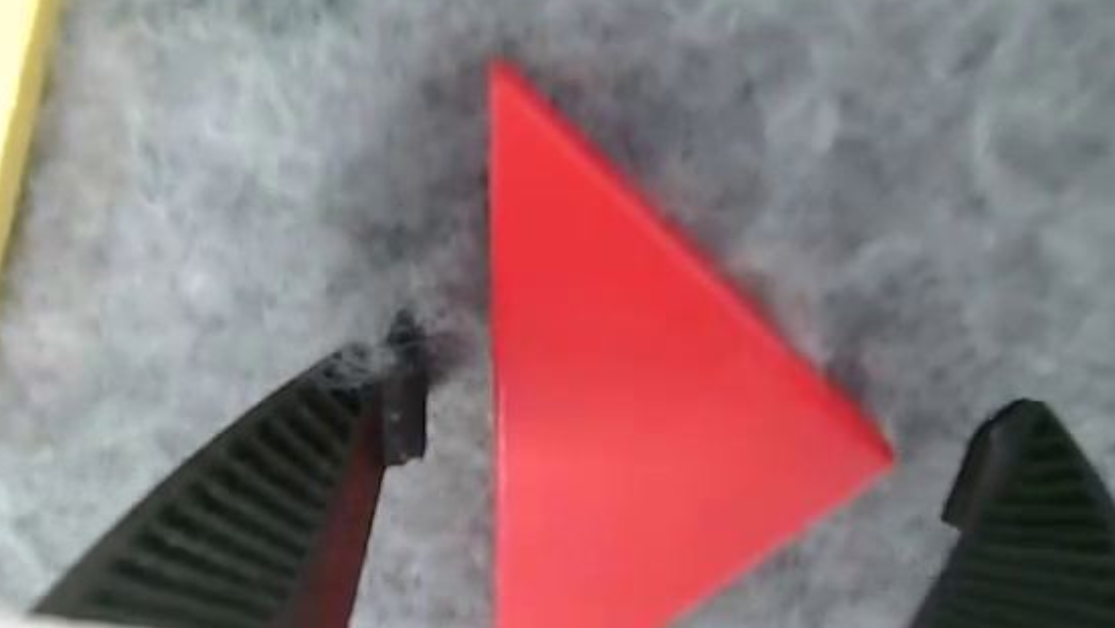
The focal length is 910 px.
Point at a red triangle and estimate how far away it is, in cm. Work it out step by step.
Position in the image: (670, 444)
Edges: (495, 378), (816, 374)
Size in pixels = √((816 − 495)² + (378 − 374)²) = 321 px
True size ≈ 3.8 cm
Depth = focal length × true size / size in pixels = 910 × 3.8 / 321 = 10.8 cm
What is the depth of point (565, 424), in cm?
11.2
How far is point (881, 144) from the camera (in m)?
0.104
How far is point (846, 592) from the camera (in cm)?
12.9
